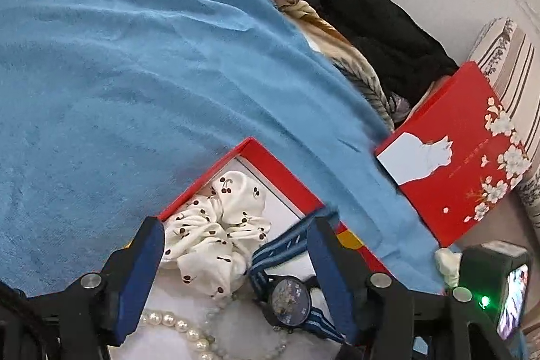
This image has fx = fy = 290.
The camera sees the cherry scrunchie at a depth of 167 mm.
The blue cloth lies at roughly 210 mm from the camera.
Comparing the watch and the box lid, the more distant object is the box lid.
The cherry scrunchie is approximately 53 mm in width.
